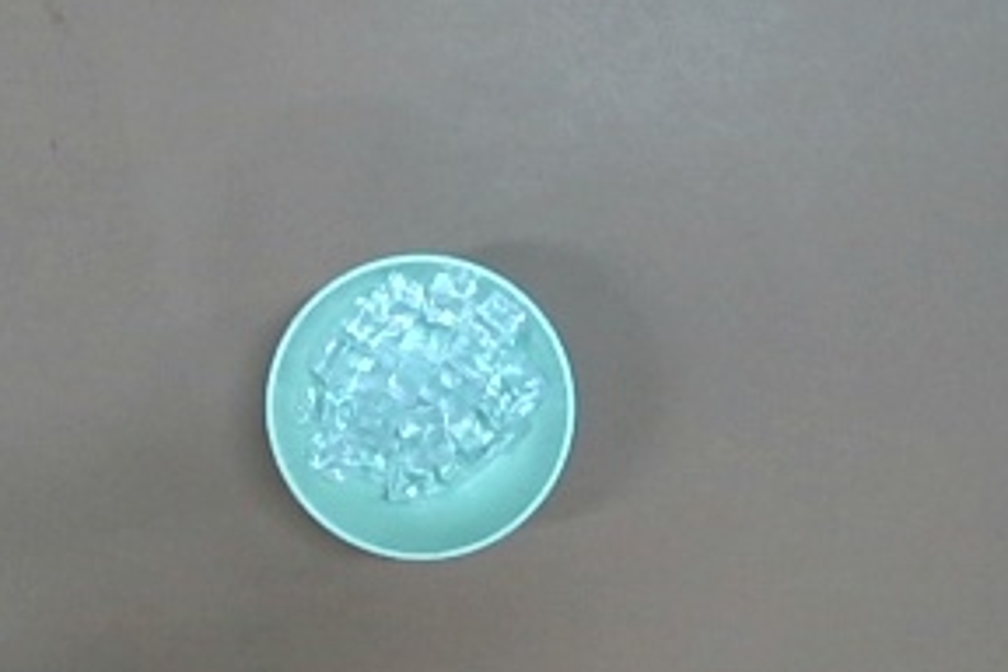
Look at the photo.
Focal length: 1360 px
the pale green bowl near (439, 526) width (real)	13.5 centimetres.
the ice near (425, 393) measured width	9.2 centimetres.
